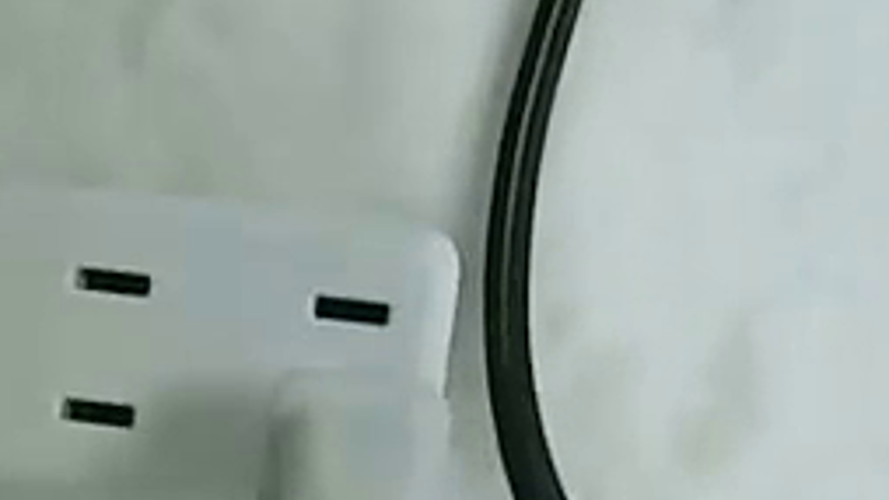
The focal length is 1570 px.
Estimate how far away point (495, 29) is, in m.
0.154
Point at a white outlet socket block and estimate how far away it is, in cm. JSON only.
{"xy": [89, 337], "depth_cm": 15.5}
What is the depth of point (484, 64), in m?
0.155
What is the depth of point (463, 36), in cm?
15.5
